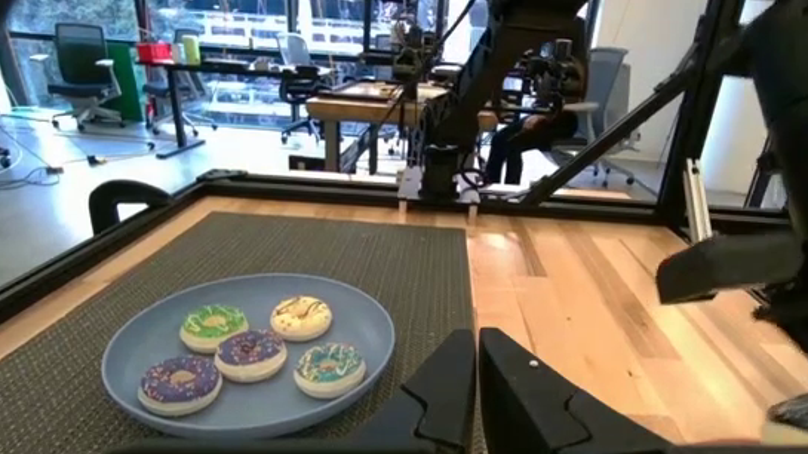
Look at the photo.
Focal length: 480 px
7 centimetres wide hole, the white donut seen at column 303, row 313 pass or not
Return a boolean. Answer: true
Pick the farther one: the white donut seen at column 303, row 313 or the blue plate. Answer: the white donut
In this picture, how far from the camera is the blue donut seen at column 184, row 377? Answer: 32.6 centimetres
